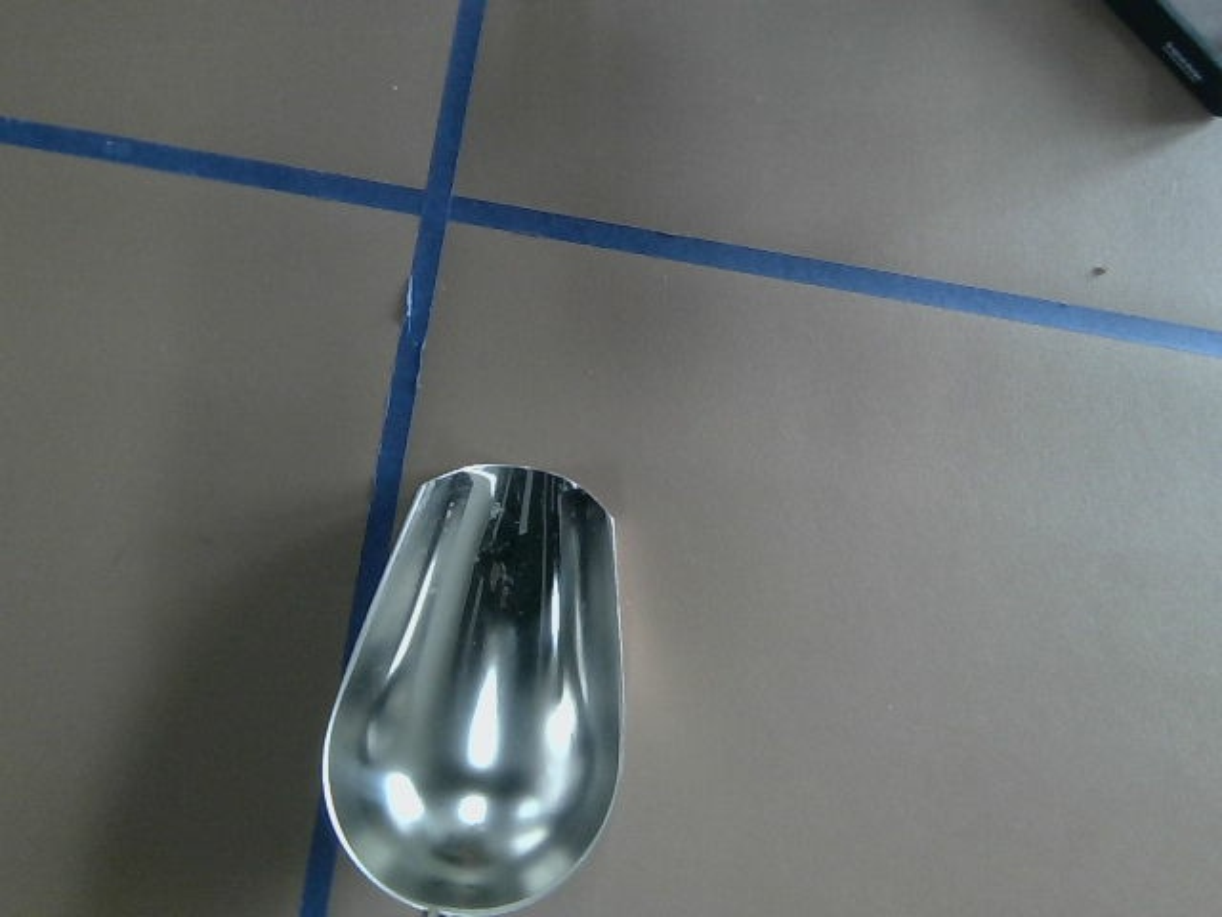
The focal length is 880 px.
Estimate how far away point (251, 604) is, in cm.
32.8
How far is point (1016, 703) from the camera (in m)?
0.34
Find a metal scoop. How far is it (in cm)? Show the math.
Position in the image: (482, 696)
Edges: (338, 690), (621, 690)
Size in pixels = 621 − 338 = 283 px
Actual size ≈ 9.6 cm
Depth = focal length × actual size ÷ size in pixels = 880 × 9.6 ÷ 283 = 29.9 cm
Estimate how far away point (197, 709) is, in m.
0.33
